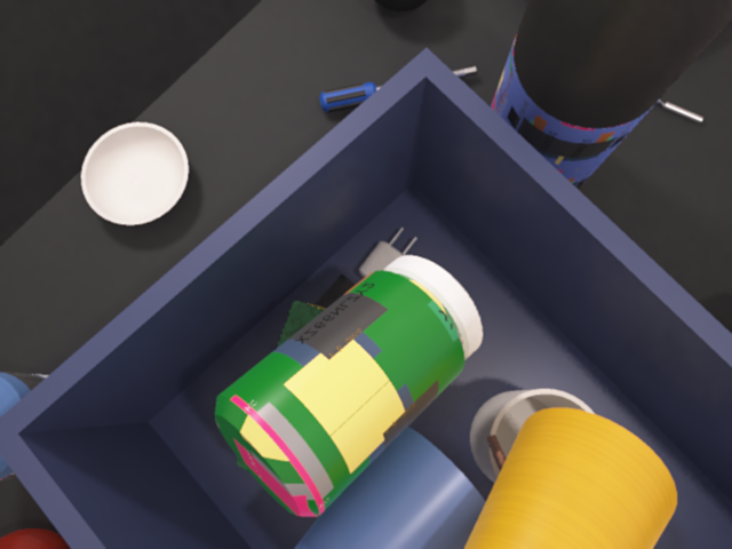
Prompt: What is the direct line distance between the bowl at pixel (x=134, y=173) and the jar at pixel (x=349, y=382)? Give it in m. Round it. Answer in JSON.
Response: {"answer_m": 0.33}

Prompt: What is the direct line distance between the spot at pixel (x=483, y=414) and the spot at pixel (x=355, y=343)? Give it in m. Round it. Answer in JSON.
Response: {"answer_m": 0.19}

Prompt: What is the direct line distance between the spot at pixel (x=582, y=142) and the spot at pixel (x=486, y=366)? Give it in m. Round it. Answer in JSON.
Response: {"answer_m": 0.18}

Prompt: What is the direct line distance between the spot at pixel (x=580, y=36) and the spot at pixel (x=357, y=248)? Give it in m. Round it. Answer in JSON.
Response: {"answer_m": 0.25}

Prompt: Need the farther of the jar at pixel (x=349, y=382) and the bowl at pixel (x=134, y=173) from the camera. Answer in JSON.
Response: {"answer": "bowl"}

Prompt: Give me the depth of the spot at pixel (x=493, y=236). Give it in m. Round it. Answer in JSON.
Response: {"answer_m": 0.43}

